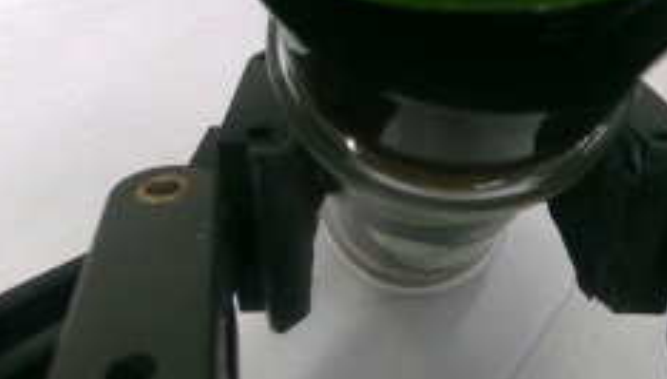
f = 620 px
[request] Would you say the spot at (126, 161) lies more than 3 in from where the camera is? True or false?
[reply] true
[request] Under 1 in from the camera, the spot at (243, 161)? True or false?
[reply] false
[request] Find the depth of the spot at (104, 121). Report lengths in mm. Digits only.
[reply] 157
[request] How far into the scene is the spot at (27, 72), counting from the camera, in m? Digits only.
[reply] 0.161
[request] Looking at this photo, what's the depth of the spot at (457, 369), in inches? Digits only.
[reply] 5.4
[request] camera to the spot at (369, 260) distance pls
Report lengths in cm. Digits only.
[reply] 11.2
